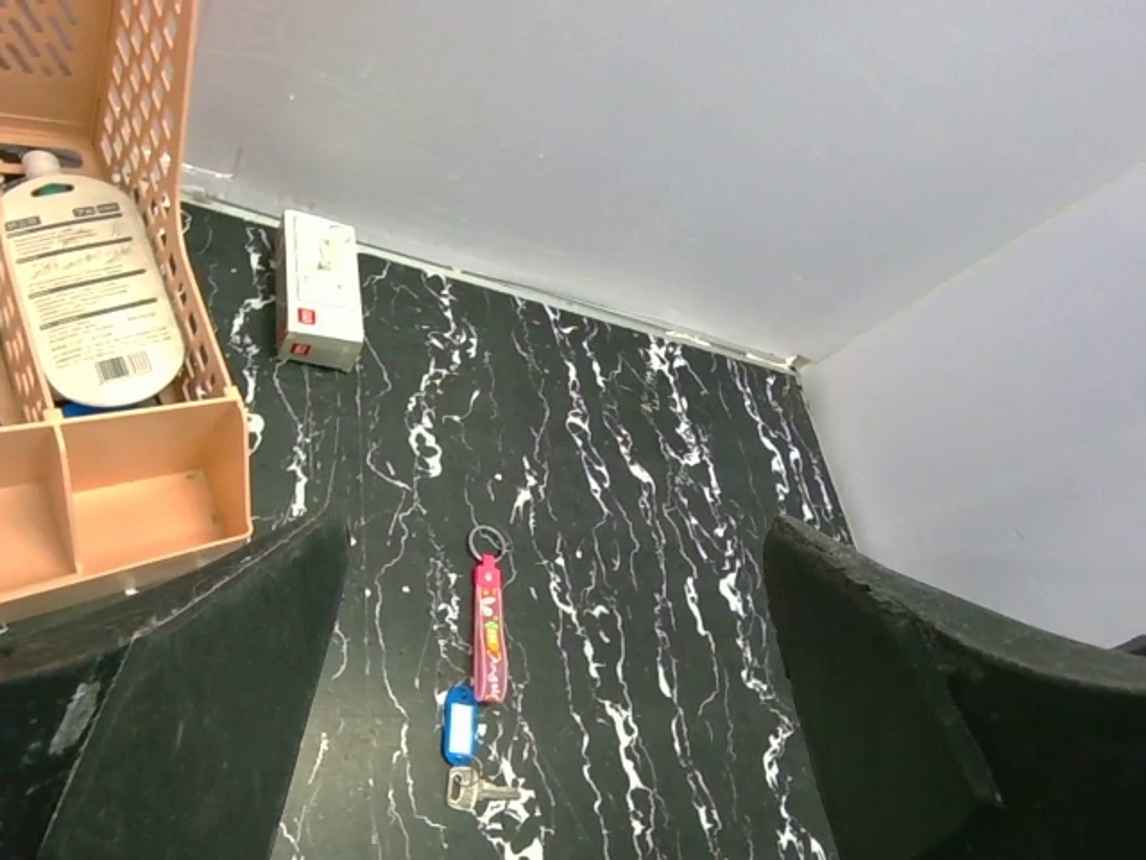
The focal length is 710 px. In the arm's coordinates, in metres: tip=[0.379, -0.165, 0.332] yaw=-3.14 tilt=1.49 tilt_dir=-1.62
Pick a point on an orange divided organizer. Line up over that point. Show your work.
Orange divided organizer: at (117, 500)
Where the gripper would land: (207, 751)
Offset right in the picture ≈ -0.083 m
Offset up in the picture ≈ 0.120 m
Picture right, in the arm's axes = (cos(yaw), sin(yaw)) = (cos(-3.14), sin(-3.14)) = (-1.000, -0.002)
Picture up, in the arm's axes = (-sin(yaw), cos(yaw)) = (0.002, -1.000)
Move = offset right × picture right + offset up × picture up = -0.083 × (-1.000, -0.002) + 0.120 × (0.002, -1.000) = (0.083, -0.120) m
Target = tip + move = (0.379, -0.165) + (0.083, -0.120) = (0.462, -0.285) m
Length of the move = √(0.083² + (-0.120)²) = 0.146 m
Lined up already (within 0.02 m)? 0.146 ≥ 0.02, so no
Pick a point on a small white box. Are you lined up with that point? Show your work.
Small white box: at (316, 291)
Where the gripper would land: (207, 751)
Offset right in the picture ≈ -0.018 m (measured in the arm's xy plane; from this camera angle, the point appears right of the landing spot)
Offset up in the picture ≈ 0.296 m
Picture right, in the arm's axes = (cos(yaw), sin(yaw)) = (cos(-3.14), sin(-3.14)) = (-1.000, -0.002)
Picture up, in the arm's axes = (-sin(yaw), cos(yaw)) = (0.002, -1.000)
Move = offset right × picture right + offset up × picture up = -0.018 × (-1.000, -0.002) + 0.296 × (0.002, -1.000) = (0.019, -0.296) m
Target = tip + move = (0.379, -0.165) + (0.019, -0.296) = (0.398, -0.461) m
Length of the move = √(0.019² + (-0.296)²) = 0.297 m
Lined up (within 0.02 m)? 0.297 ≥ 0.02, so no
